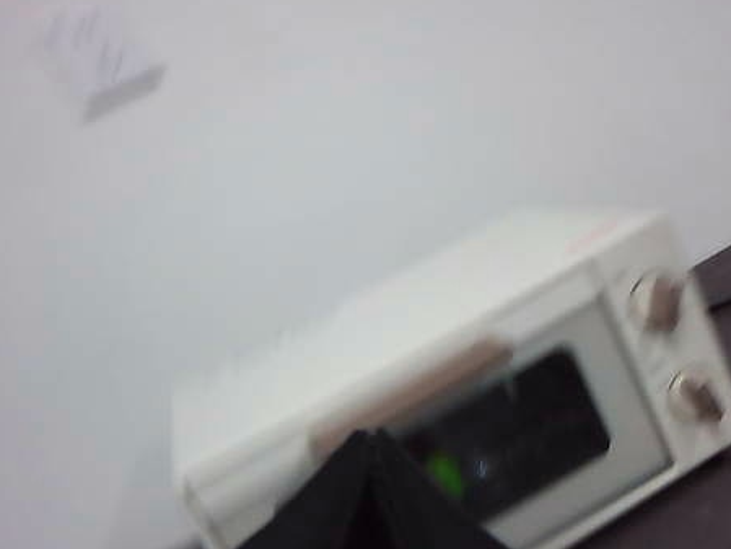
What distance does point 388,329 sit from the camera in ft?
1.691

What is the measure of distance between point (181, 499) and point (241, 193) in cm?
40.9

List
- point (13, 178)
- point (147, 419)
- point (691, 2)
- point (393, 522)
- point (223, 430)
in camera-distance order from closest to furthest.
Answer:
point (393, 522) → point (223, 430) → point (13, 178) → point (147, 419) → point (691, 2)

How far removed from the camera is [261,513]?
0.443 metres

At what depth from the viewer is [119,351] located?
0.765m

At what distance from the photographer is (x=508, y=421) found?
48.5 cm

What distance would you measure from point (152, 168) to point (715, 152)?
662mm

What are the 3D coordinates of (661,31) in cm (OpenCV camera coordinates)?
(34.3, -28.0, 87.1)

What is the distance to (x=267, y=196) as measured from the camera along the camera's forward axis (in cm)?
78.1

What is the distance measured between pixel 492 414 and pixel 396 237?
37.1 centimetres

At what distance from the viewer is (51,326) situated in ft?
2.449

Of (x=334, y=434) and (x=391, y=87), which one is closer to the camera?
(x=334, y=434)

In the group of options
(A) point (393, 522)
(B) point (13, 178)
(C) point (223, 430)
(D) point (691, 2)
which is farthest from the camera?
(D) point (691, 2)

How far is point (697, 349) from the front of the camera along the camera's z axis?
50.0cm

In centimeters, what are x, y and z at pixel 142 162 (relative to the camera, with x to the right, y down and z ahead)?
(-22.2, -11.2, 74.5)

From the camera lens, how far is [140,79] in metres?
0.736

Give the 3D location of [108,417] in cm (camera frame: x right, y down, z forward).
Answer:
(-27.0, 15.1, 77.3)

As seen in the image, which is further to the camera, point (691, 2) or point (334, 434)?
point (691, 2)

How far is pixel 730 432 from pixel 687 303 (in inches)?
4.18

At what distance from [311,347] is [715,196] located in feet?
2.015

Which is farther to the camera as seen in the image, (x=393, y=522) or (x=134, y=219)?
(x=134, y=219)

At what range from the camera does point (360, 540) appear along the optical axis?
0.348ft

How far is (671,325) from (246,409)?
283mm
